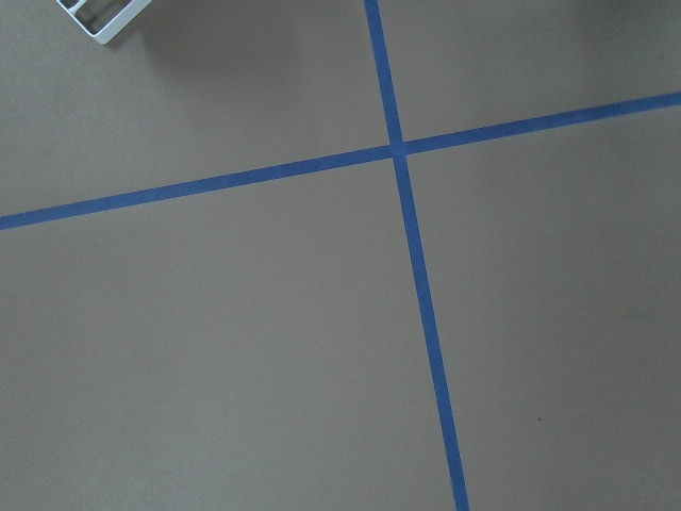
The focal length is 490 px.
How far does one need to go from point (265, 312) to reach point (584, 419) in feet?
0.82

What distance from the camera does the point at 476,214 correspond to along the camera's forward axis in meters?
0.37

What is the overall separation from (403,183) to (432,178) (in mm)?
22

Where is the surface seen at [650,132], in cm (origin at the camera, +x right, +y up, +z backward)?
(22.8, 9.3, -36.3)

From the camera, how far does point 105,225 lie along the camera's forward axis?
0.37 m

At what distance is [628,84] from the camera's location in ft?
1.19

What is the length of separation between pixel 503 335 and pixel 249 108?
255 millimetres

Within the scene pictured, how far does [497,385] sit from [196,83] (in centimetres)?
31.9

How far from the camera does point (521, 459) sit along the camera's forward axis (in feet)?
1.21

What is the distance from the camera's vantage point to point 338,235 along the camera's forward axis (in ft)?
1.22

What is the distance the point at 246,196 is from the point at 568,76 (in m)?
0.26

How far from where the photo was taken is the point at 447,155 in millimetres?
367

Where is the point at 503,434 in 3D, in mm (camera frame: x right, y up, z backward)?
(121, -132, -369)

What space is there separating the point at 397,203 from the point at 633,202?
0.17 meters

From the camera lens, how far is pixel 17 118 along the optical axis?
37.5cm

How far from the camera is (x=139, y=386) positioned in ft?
1.23

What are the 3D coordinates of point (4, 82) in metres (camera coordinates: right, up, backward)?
(-0.256, 0.134, -0.375)

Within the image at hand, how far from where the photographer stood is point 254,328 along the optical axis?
0.37 metres
